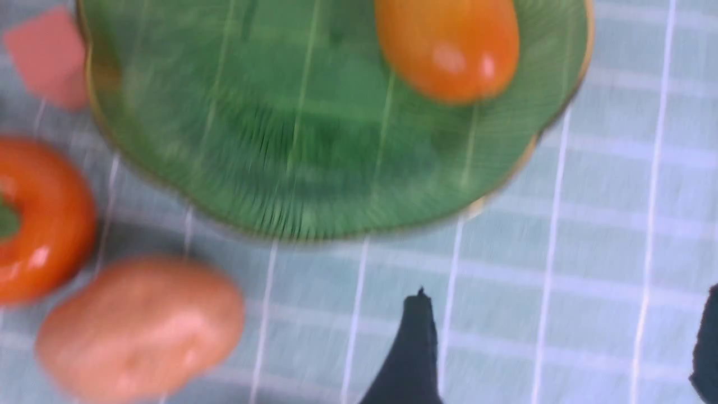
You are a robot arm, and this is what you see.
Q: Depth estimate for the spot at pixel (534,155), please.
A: about 27.4 centimetres
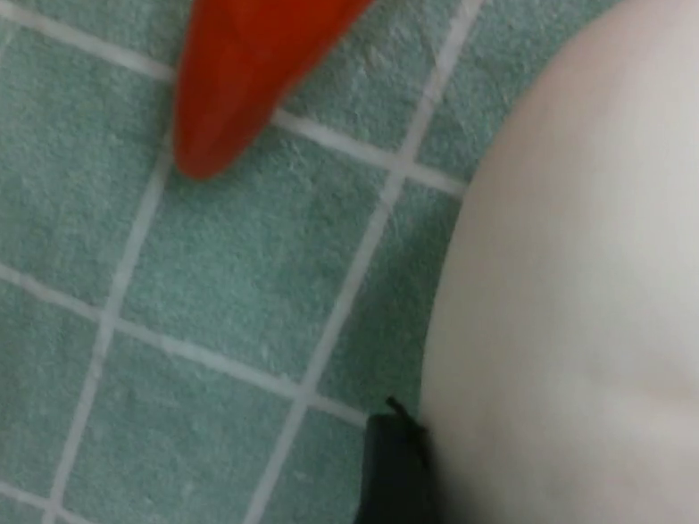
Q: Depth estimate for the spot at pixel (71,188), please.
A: about 14.4 centimetres
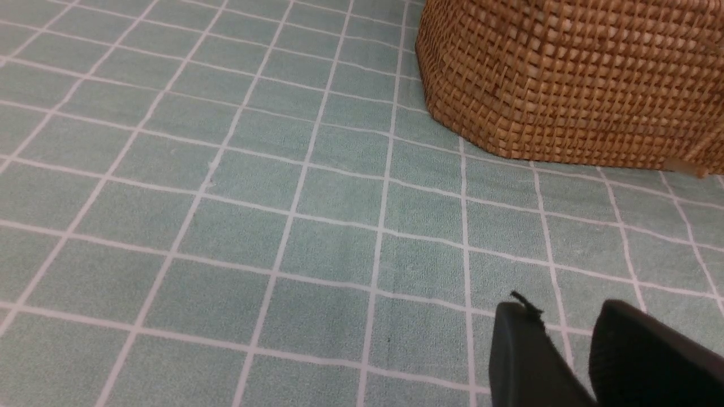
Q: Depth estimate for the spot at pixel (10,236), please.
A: about 21.9 centimetres
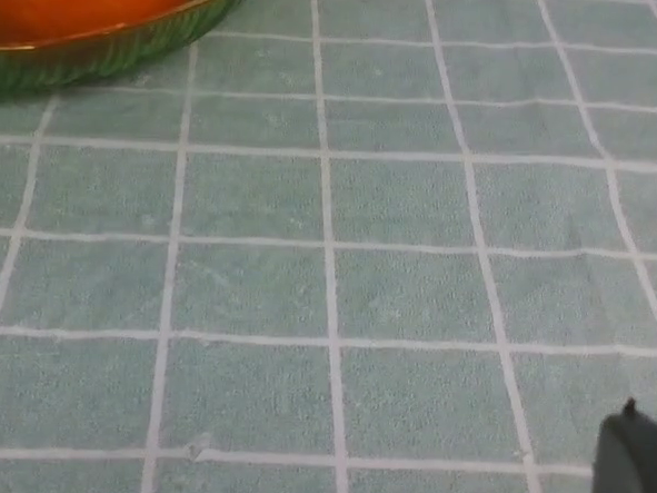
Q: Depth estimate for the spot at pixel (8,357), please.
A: about 26.8 centimetres
